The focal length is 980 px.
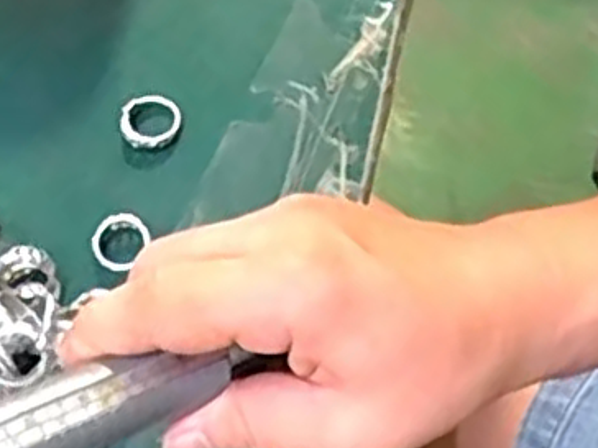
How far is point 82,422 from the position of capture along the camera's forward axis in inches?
9.61

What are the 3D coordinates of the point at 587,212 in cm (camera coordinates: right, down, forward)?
(8.7, -0.3, 29.1)

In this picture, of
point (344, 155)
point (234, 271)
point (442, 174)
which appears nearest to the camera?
point (234, 271)

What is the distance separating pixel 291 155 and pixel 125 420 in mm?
145

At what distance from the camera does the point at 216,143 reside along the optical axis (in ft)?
1.227

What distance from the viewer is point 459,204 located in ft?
3.791

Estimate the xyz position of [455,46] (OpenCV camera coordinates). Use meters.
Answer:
(0.188, -0.213, 1.160)

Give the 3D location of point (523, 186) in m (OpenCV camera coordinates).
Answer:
(0.282, -0.048, 1.213)

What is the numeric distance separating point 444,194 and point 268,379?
896 millimetres

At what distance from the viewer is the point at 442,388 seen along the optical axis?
9.81 inches

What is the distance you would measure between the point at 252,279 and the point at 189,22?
0.616ft

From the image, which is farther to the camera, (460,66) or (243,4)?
(460,66)

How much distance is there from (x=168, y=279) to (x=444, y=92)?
3.213 ft

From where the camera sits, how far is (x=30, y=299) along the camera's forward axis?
0.349m

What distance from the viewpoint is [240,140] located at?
1.224 ft

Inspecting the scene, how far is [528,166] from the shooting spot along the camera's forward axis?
1.219 meters

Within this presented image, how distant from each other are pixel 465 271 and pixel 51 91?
204mm

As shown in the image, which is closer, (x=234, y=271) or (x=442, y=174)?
(x=234, y=271)

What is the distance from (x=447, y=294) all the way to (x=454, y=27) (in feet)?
3.092

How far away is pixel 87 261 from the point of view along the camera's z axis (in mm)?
360

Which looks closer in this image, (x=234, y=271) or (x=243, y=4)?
(x=234, y=271)

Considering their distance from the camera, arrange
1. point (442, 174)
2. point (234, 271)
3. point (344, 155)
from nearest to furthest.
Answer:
point (234, 271) < point (344, 155) < point (442, 174)

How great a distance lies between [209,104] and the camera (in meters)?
0.381
